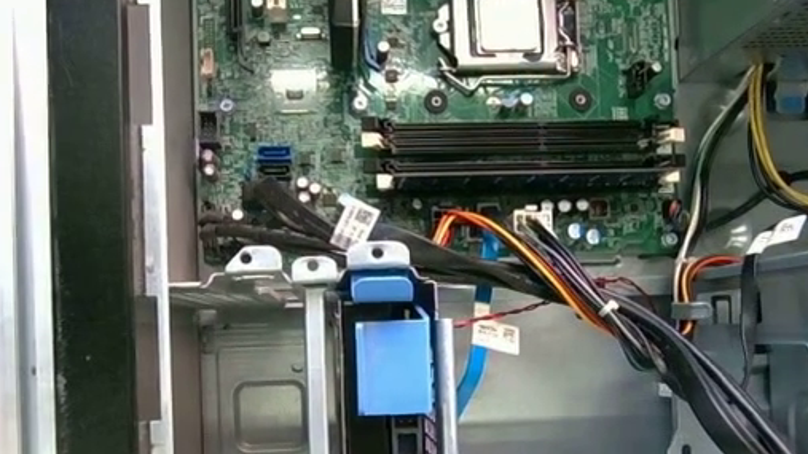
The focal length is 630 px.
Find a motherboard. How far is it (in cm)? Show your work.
Location: (416, 74)
Opposite edges: (196, 94), (673, 94)
Apparent span = 673 - 196 = 477 px
Real span ~ 24.2 cm
Depth = focal length * real span / apparent span = 630 * 24.2 / 477 = 32.0 cm
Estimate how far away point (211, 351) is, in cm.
32.3
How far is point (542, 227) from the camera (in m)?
0.285
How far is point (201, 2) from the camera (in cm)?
31.3
